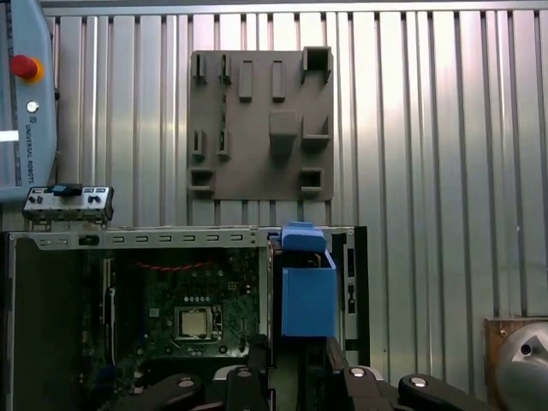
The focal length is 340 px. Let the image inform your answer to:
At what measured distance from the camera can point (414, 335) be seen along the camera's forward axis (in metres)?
0.480

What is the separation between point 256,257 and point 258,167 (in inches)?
4.97

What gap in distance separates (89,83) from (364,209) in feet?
1.457

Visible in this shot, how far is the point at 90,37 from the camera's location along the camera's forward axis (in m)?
0.499

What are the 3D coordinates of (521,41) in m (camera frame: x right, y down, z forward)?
(0.369, -0.251, 0.499)

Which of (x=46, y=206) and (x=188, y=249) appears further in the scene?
(x=46, y=206)

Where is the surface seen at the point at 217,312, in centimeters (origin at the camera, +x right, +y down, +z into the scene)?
(-7.8, 14.0, 45.8)

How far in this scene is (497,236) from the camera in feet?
1.594

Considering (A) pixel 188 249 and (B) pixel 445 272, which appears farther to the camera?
(B) pixel 445 272

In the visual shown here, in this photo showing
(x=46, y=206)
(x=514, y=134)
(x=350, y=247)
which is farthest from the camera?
(x=514, y=134)

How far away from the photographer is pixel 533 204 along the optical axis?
0.488m

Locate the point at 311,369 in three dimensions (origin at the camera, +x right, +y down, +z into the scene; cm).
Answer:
(1.4, 6.0, 12.7)

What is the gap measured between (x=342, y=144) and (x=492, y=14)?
30.2 centimetres

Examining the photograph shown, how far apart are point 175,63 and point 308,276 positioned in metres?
0.471

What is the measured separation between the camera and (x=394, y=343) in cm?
48.0

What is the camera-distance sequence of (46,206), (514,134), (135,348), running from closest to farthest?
(46,206) → (135,348) → (514,134)

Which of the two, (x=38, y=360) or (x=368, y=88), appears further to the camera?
(x=368, y=88)

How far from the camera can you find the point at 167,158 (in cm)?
49.1

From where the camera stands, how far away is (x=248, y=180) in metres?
0.481

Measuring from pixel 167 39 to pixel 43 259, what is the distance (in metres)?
0.348

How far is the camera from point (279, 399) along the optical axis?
13.1 centimetres

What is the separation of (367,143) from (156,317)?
1.265 feet

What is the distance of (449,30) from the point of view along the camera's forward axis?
0.501 meters
